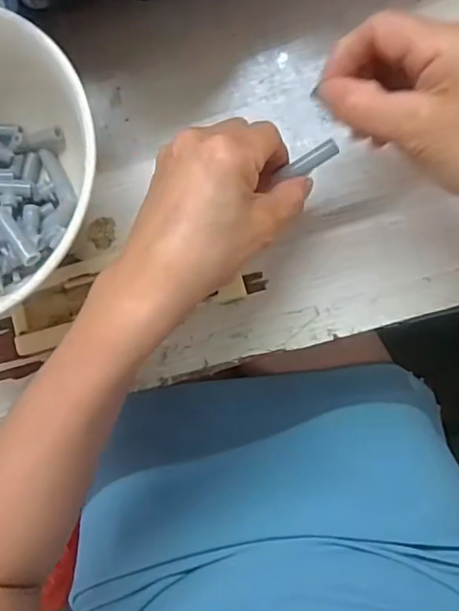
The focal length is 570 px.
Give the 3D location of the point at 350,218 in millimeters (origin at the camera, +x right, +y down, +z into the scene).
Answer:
(70, -53, 341)

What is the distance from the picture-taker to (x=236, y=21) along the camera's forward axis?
0.35 m

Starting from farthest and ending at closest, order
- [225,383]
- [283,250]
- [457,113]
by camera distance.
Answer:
1. [225,383]
2. [283,250]
3. [457,113]

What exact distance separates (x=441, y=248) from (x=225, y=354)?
5.43 inches

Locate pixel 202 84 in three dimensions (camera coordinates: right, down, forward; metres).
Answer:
(-0.018, -0.145, 0.361)

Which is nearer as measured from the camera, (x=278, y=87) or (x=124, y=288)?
(x=124, y=288)

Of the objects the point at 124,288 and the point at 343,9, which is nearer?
the point at 124,288

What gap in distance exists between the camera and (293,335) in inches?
13.56

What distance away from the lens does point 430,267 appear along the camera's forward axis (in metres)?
0.34

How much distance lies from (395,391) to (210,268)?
0.27 meters

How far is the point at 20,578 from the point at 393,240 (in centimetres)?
27.3

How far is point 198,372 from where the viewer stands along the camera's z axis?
0.35 meters

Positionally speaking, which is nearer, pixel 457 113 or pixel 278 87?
pixel 457 113

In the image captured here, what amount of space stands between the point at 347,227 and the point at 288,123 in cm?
7.3

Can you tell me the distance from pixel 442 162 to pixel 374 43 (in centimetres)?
6.0

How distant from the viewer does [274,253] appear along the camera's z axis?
13.58 inches

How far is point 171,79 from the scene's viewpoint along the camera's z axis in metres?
0.36

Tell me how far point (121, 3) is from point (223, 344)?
0.725ft

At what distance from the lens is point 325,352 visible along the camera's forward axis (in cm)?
46.1

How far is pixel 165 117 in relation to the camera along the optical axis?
36.0 centimetres

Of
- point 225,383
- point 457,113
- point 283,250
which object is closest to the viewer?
point 457,113

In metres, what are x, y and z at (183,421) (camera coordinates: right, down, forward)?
(-0.038, 0.091, 0.460)

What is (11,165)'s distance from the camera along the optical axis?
0.33 metres
